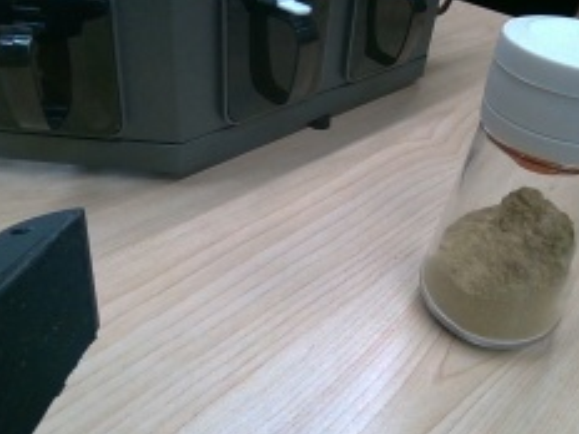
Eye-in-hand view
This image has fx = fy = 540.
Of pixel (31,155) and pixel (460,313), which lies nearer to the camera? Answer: pixel (460,313)
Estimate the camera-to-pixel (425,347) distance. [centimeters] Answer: 24.2
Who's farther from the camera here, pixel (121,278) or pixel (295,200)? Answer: pixel (295,200)
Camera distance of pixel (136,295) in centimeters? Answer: 25.5
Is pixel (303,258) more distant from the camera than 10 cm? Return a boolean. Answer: true
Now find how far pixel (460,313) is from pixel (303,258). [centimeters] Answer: 8.4
